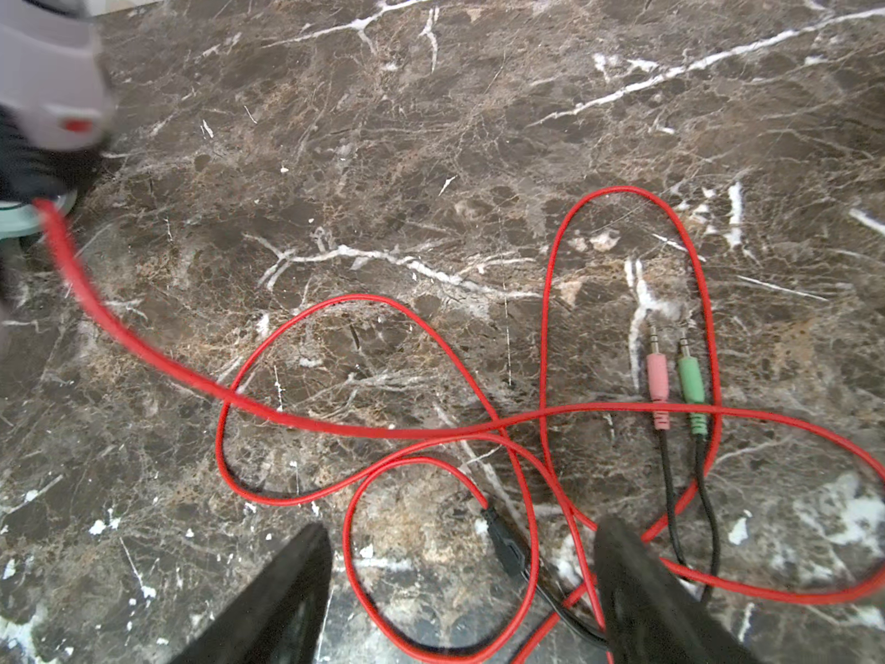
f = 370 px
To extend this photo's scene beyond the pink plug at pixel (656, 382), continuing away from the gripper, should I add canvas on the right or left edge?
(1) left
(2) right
2
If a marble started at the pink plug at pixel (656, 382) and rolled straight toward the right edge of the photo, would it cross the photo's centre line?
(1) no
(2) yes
1
